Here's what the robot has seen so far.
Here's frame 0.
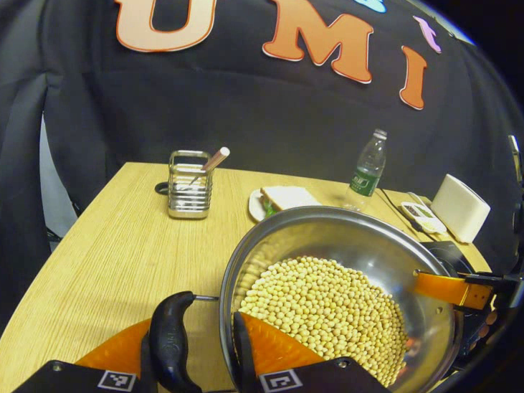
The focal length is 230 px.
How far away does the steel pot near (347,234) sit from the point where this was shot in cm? 27.9 cm
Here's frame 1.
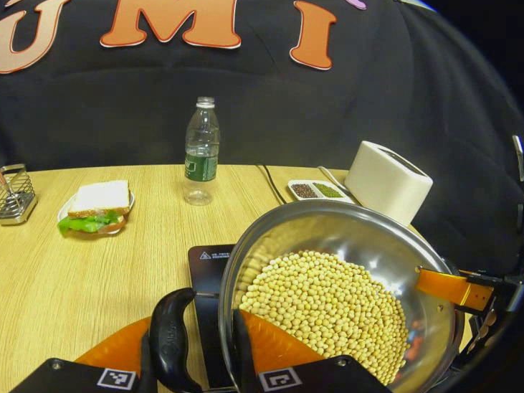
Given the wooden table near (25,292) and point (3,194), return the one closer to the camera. the wooden table near (25,292)
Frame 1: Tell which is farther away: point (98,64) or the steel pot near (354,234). point (98,64)
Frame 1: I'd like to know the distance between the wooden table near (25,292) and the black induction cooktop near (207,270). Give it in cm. 27.0 cm
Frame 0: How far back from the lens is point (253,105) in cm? 60.6 cm
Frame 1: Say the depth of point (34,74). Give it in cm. 28.9 cm
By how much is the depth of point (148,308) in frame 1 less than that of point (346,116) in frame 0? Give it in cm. 43.7 cm
